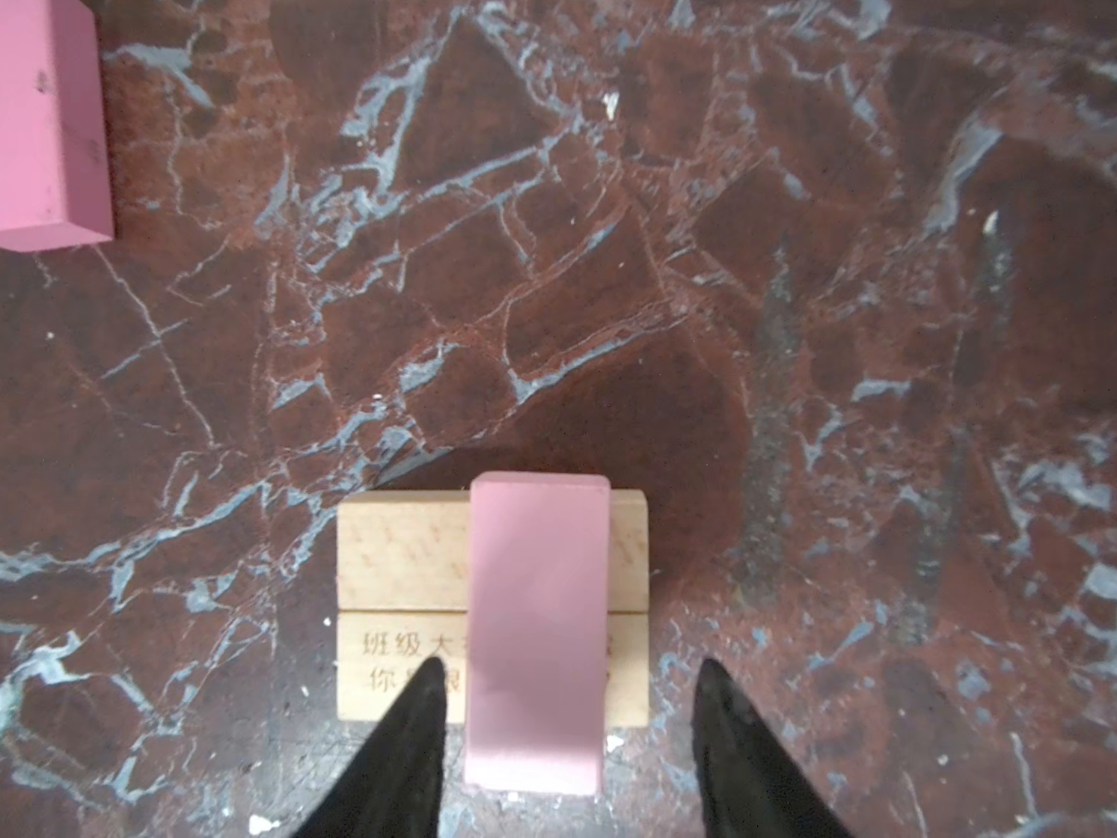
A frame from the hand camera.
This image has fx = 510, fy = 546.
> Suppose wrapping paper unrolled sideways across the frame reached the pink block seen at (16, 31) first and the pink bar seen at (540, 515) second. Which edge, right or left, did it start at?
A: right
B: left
B
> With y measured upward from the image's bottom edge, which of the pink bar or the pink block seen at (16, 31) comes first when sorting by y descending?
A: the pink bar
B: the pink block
B
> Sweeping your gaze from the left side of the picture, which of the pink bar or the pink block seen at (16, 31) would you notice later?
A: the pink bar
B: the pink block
A
